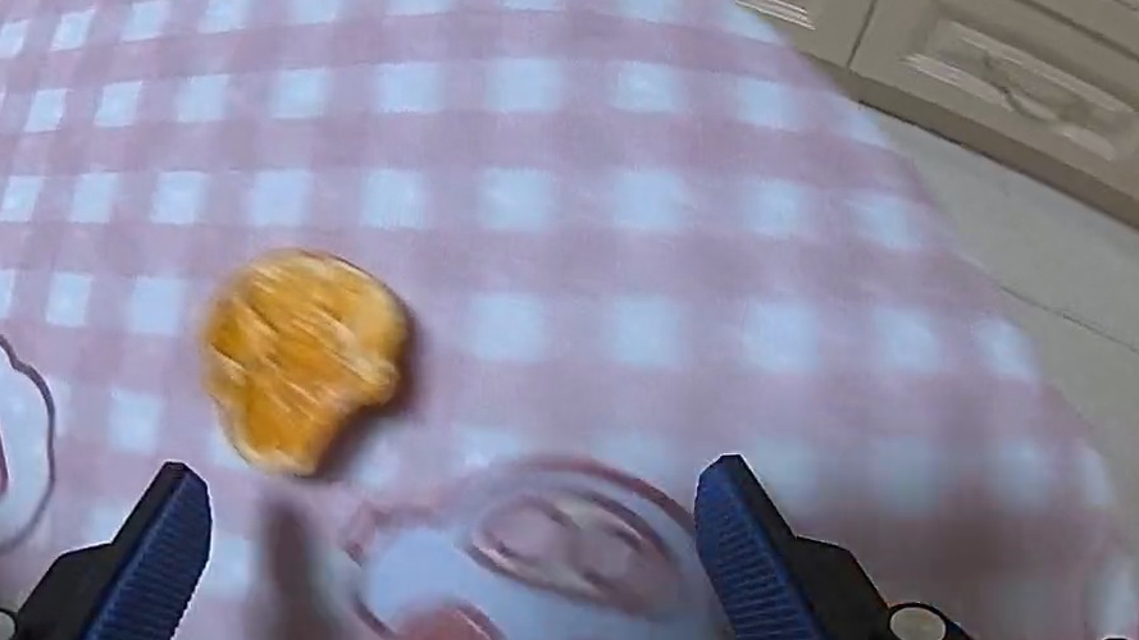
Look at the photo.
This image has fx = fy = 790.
**Question:** The dried orange peel at (x=303, y=344): how wide in m? Leave out the unit.
**Answer:** 0.037

